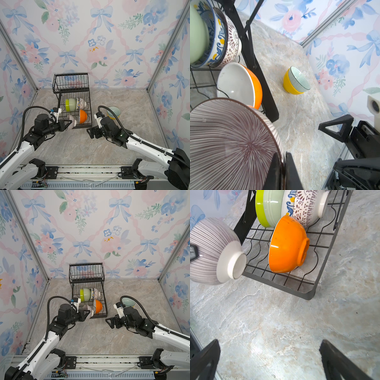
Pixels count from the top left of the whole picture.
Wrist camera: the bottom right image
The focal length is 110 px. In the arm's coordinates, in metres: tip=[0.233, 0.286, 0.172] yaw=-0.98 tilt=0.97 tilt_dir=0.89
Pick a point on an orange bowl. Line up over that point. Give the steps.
Orange bowl: pixel (288, 244)
Where the gripper would land: (300, 342)
Error right in the image ≈ 0.010 m (as if seen from straight overhead; perspective puts the point's pixel left of the landing spot)
Error up in the image ≈ 0.161 m
Image right, in the arm's axes = (cos(yaw), sin(yaw)) = (cos(-0.98), sin(-0.98)) = (0.557, -0.830)
Image up, in the arm's axes = (-sin(yaw), cos(yaw)) = (0.830, 0.557)
Move = error right × image right + error up × image up = 0.010 × (0.557, -0.830) + 0.161 × (0.830, 0.557) = (0.139, 0.081) m
Goal = tip + move = (0.233, 0.286) + (0.139, 0.081) = (0.372, 0.367) m
Distance to move = √(0.139² + 0.081²) = 0.161 m
Lined up to begin with (within 0.02 m)? 0.161 ≥ 0.02, so no
